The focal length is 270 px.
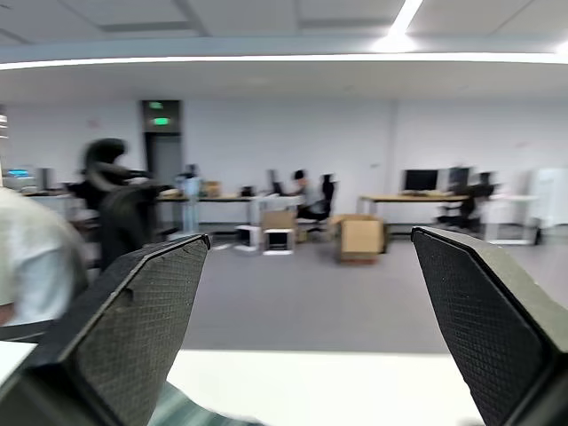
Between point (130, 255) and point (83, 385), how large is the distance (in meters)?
0.032

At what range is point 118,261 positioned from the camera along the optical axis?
0.069 meters

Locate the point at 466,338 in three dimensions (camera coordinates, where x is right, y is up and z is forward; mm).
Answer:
(44, -29, 69)

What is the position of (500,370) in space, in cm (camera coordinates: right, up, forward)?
(4.5, -3.1, 5.8)

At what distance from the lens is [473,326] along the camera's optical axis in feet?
0.217

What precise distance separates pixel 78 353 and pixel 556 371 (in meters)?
0.084

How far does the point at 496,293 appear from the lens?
0.192ft

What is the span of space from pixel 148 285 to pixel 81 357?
2.0cm

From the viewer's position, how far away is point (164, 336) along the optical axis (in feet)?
0.234

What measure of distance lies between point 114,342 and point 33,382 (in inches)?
0.54

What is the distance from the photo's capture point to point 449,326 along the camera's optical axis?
0.077m

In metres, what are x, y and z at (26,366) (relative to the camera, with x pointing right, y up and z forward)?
(-0.045, -0.023, 0.044)

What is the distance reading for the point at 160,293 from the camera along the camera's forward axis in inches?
2.74

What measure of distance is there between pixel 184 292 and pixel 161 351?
0.056 feet

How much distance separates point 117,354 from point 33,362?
0.014 metres

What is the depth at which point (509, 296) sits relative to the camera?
0.056 m

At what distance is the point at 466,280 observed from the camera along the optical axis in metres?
0.069

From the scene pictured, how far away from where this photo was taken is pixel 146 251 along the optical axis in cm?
7.2
